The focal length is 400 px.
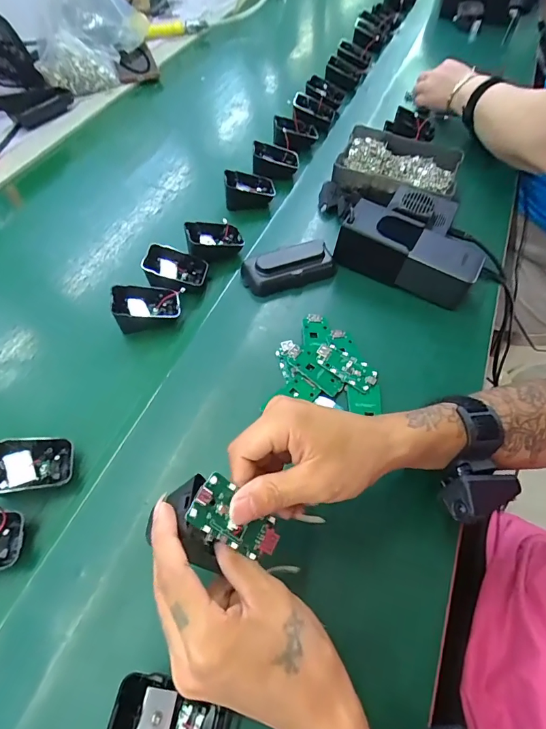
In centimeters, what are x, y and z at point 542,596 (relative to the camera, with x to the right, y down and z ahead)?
(25.4, 21.8, 37.8)

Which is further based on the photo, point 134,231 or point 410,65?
point 410,65

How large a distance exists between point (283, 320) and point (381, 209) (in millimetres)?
174

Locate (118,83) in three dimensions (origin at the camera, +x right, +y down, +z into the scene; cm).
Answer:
(-29.4, -53.2, 76.2)

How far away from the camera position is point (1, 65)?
73.5 centimetres

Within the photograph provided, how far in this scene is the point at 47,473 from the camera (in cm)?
34.6

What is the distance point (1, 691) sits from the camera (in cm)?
29.0

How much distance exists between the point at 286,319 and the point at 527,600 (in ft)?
1.18

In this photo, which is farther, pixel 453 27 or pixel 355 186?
pixel 453 27

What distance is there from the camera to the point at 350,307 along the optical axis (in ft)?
1.52

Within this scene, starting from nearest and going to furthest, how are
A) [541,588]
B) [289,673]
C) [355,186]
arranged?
[289,673], [541,588], [355,186]

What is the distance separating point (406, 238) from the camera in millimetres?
443

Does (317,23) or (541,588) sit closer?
(541,588)

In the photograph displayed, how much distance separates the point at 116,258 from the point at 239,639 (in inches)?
17.56

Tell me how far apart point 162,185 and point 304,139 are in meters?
0.23

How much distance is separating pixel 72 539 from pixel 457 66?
0.83 metres

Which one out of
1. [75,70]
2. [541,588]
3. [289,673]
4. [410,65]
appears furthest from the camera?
[410,65]

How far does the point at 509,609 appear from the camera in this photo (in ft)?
1.22

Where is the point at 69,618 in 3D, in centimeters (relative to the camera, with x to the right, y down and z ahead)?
(-14.8, 18.4, 29.2)

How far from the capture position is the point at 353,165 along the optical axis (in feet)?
1.86

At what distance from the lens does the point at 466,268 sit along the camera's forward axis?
1.406 feet

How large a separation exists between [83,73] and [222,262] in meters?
0.55

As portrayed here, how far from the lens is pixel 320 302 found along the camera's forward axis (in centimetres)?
46.6
